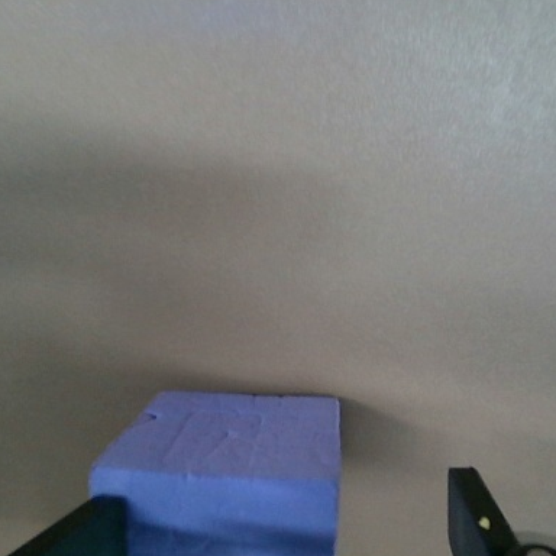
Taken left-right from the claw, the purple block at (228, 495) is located 1.2 centimeters left.
